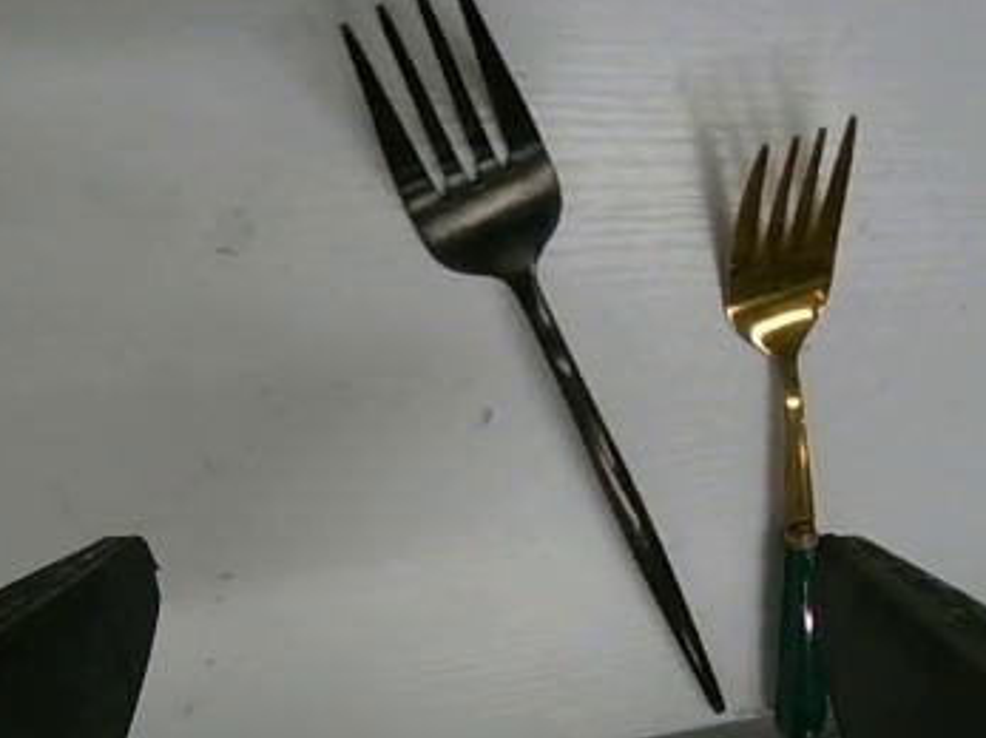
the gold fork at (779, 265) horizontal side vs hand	Right.
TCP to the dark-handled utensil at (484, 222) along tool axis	72 millimetres.
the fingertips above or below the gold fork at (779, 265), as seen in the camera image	Below.
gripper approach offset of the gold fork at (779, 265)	84 millimetres.
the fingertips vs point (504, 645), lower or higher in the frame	Higher.
